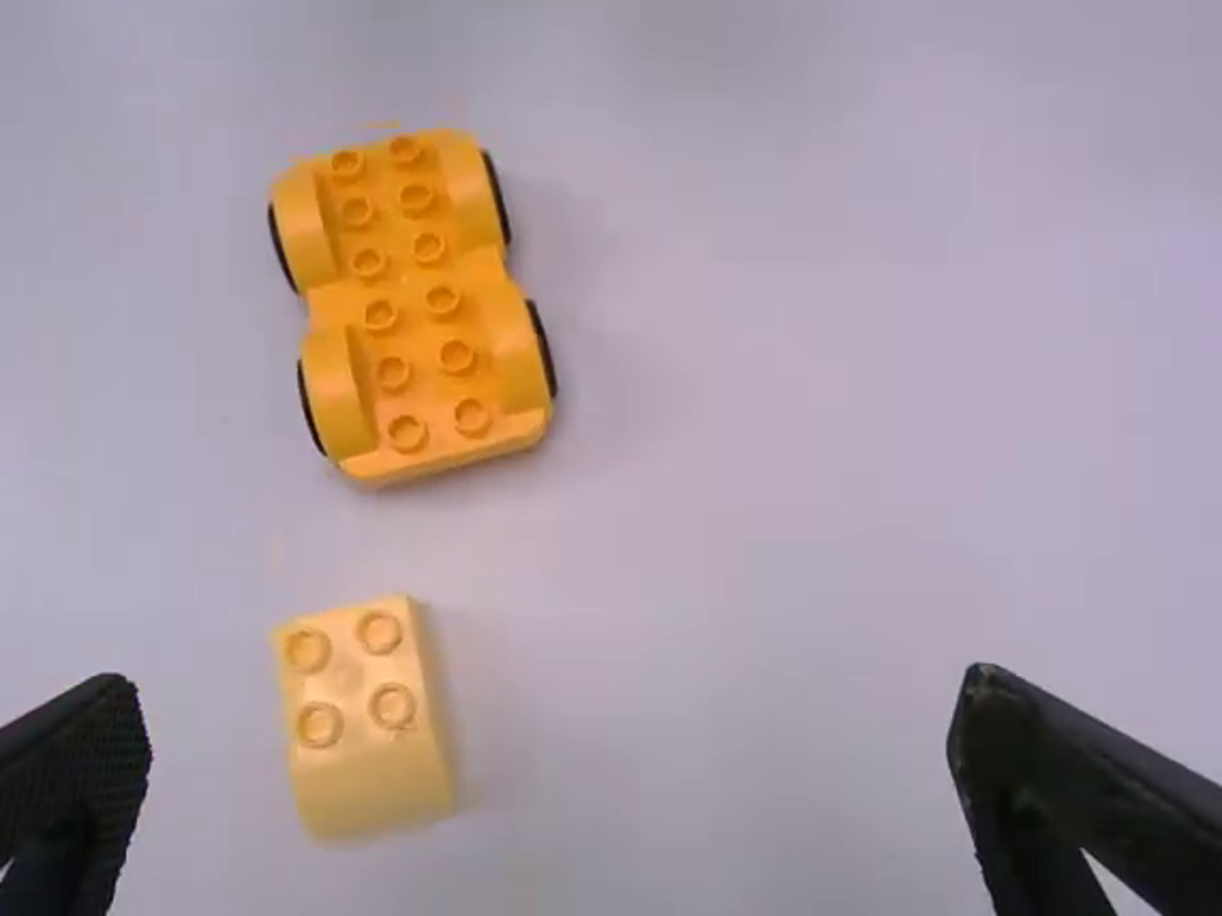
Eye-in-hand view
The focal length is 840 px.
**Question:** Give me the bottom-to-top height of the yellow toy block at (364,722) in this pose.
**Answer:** 23 millimetres

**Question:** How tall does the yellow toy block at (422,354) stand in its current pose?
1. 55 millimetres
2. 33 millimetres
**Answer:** 2. 33 millimetres

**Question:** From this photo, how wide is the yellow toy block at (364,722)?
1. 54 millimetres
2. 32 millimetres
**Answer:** 2. 32 millimetres

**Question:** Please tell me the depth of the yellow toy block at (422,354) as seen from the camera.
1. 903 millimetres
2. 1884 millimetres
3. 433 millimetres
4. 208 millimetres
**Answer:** 4. 208 millimetres

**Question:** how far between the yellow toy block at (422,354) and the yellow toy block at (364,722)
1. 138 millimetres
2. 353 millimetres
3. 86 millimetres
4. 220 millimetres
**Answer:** 3. 86 millimetres

